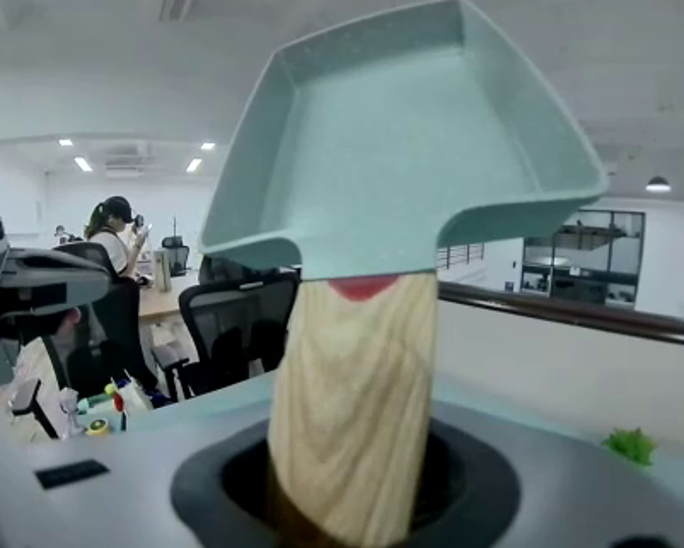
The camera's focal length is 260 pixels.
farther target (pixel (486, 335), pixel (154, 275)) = pixel (154, 275)
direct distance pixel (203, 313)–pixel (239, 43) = 287.0cm
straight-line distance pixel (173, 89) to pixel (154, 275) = 175.6cm
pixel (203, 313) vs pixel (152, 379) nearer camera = pixel (203, 313)
